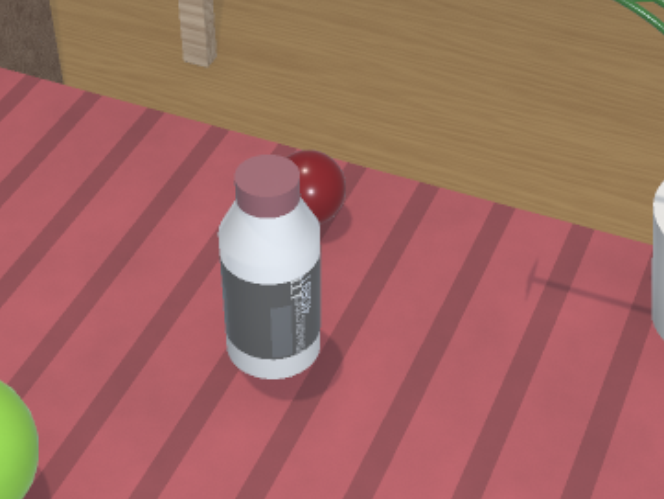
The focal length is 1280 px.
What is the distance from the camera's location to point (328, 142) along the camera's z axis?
2174 millimetres

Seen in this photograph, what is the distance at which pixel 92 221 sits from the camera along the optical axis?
0.731 m

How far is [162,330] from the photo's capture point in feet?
2.198

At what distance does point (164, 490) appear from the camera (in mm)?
596

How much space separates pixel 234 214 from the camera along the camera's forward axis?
0.595 meters

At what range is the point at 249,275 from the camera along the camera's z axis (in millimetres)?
598

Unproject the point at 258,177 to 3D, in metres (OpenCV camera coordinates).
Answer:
(-0.034, -0.033, 0.584)

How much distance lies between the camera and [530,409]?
2.079 ft

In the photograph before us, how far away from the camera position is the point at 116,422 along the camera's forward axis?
0.625 metres

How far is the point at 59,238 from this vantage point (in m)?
0.721
